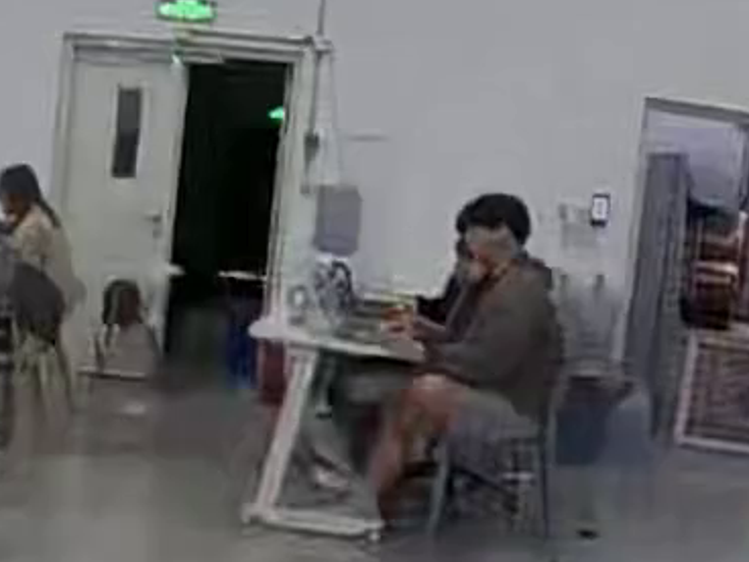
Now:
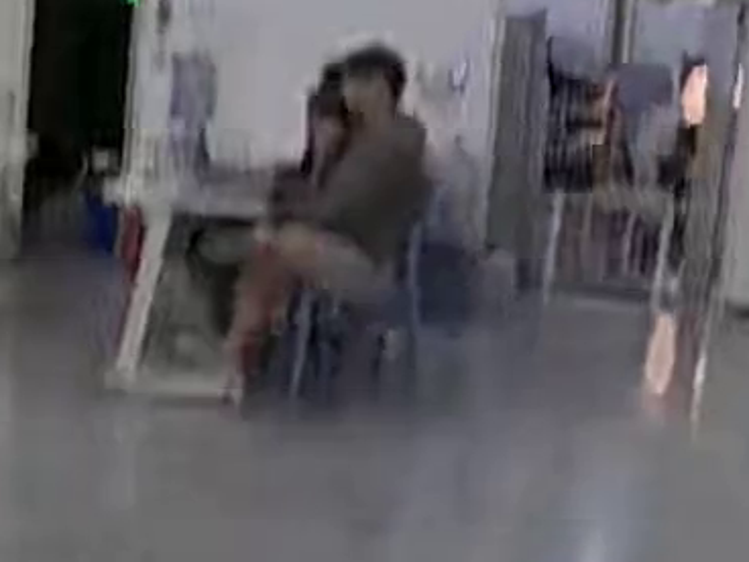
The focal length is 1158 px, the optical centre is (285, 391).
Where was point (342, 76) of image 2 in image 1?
[476, 223]
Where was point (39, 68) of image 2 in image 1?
[186, 192]
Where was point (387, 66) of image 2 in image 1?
[515, 218]
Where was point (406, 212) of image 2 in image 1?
[543, 364]
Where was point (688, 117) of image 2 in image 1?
out of view
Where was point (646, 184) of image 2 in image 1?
out of view
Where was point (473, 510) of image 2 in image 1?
out of view
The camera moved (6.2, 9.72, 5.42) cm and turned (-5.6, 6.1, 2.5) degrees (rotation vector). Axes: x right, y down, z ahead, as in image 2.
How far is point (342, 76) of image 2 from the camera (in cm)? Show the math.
In image 1: (476, 223)
Lens distortion: too large to triangulate
Estimated depth ≈ 425.1 cm
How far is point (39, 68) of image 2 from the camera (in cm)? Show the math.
In image 1: (186, 192)
Lens distortion: too large to triangulate
Estimated depth ≈ 666.6 cm
